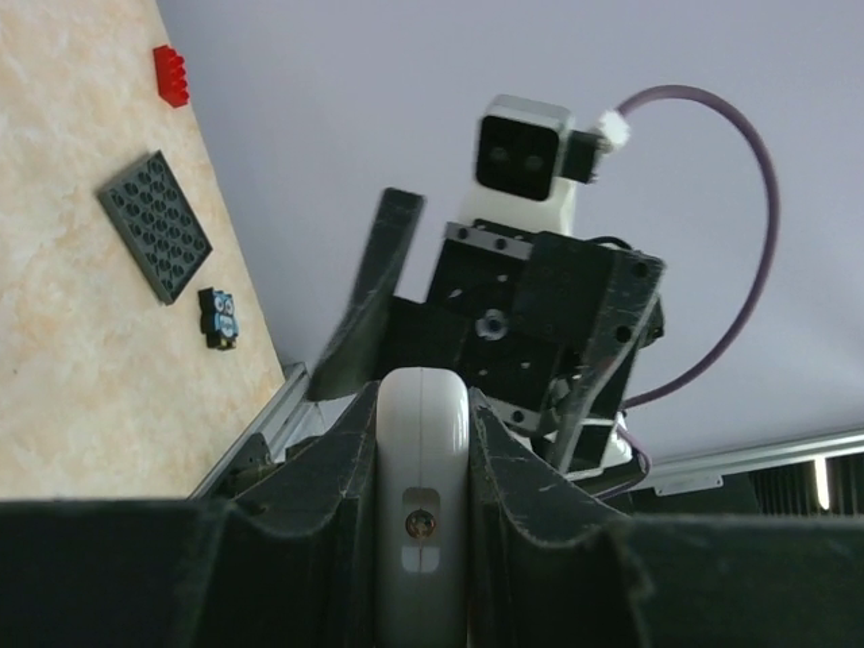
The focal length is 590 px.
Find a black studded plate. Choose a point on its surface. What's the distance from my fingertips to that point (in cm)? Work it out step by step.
Where the fingertips would meet: pixel (421, 400), depth ≈ 14.9 cm
Black studded plate: pixel (143, 201), depth ≈ 60.0 cm
Forward = object depth - fingertip depth = 60.0 - 14.9 = 45.1 cm
Right of the fingertips ≈ -28.7 cm
Down from the fingertips ≈ -14.6 cm
Straight-line distance = sqrt(forward^2 + right^2 + down^2) = sqrt(45.1^2 + (-28.7)^2 + (-14.6)^2) = 55.4 cm
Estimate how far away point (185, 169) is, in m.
0.717
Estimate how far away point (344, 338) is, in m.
0.237
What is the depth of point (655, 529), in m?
0.037
